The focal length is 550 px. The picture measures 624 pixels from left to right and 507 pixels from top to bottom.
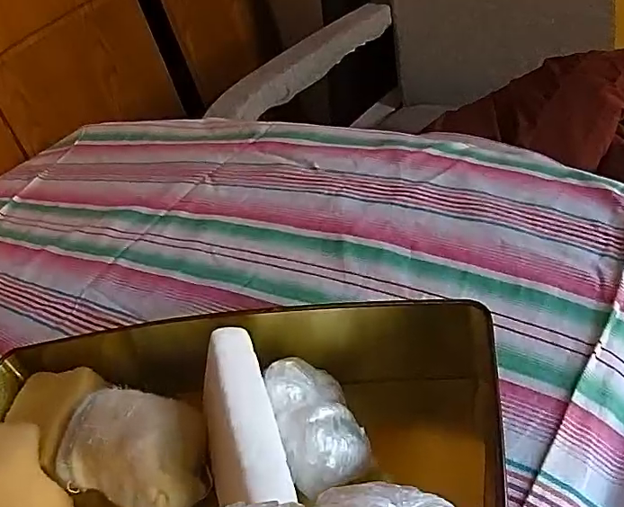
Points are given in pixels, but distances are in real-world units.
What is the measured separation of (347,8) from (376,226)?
81.6 centimetres

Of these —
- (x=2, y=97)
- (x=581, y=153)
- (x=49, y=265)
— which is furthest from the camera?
(x=2, y=97)

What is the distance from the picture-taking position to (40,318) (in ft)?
1.340

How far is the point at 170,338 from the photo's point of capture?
26.7 cm

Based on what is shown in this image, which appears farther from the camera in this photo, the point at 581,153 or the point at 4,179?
the point at 4,179

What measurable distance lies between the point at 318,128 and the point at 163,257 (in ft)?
0.636

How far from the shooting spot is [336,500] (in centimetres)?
10.6

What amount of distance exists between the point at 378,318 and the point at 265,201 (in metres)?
0.218

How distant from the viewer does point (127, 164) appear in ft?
1.946

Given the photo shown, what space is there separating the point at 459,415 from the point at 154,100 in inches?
43.03

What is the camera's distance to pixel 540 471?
20.0cm

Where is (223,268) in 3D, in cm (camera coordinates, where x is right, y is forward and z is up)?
(-6.0, 37.5, -0.9)

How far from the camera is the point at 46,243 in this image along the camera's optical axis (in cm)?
51.5

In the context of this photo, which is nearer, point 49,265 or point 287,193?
point 287,193

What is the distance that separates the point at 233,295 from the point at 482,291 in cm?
15.2

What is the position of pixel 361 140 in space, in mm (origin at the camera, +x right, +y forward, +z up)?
(40, 467, 98)

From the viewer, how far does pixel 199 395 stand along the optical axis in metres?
0.278

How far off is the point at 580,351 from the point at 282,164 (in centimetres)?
29.6

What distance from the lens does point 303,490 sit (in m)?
0.192

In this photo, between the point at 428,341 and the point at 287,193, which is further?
the point at 287,193

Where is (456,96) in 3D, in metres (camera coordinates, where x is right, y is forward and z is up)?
(0.241, 0.916, 0.283)

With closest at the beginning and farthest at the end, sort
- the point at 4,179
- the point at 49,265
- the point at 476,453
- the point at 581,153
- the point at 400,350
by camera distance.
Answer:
the point at 476,453 → the point at 400,350 → the point at 581,153 → the point at 49,265 → the point at 4,179

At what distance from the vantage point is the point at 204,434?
235mm
